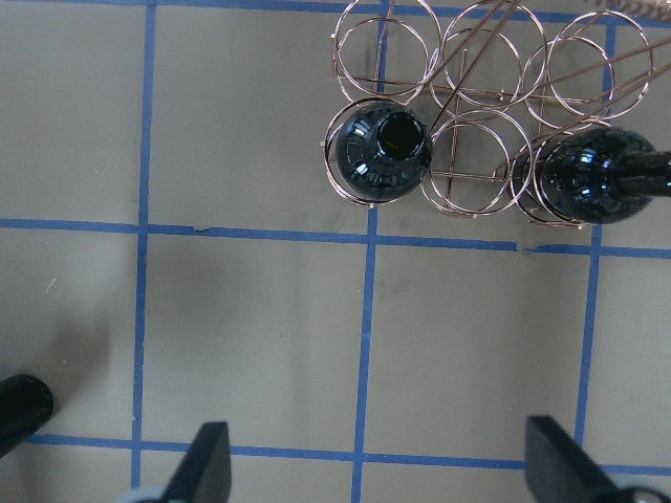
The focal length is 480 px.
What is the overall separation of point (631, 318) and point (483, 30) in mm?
345

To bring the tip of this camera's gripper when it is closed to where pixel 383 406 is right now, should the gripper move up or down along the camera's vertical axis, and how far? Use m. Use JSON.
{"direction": "down", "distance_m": 0.112}

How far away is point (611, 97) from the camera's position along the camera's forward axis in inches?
19.64

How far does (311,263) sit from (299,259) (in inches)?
0.56

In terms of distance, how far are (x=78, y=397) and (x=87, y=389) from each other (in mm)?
15

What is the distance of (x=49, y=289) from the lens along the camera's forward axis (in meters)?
0.525

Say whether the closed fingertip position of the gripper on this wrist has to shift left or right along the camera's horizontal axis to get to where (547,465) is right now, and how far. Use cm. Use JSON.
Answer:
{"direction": "right", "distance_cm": 4.5}

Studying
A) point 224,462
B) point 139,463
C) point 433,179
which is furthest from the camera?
point 139,463

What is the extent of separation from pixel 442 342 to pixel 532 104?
10.62 inches

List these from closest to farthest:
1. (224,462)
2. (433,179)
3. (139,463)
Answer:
1. (224,462)
2. (433,179)
3. (139,463)

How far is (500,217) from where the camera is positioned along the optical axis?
1.692 ft

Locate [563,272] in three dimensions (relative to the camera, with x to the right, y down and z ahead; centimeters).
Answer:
(23.8, 2.6, 51.9)

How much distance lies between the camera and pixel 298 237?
1.702ft

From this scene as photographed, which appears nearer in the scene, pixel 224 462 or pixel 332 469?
pixel 224 462

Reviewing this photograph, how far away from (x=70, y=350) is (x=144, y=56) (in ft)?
1.074

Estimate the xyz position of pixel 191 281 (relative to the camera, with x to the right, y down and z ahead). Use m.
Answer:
(-0.162, 0.036, 0.523)

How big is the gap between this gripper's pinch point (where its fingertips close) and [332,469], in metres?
0.418

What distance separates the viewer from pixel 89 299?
525mm

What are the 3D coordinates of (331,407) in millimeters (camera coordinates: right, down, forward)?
(-11, 174, 530)

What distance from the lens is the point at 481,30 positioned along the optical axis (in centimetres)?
50.6

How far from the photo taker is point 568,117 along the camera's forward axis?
51.0 cm

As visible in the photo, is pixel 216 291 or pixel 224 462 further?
pixel 216 291

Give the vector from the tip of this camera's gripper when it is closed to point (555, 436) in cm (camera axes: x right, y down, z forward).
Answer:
(4.6, -1.0, -3.0)

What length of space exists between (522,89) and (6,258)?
580 millimetres

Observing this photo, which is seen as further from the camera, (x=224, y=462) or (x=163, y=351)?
(x=163, y=351)

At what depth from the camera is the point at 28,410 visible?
49.0 cm

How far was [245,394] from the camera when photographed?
530 millimetres
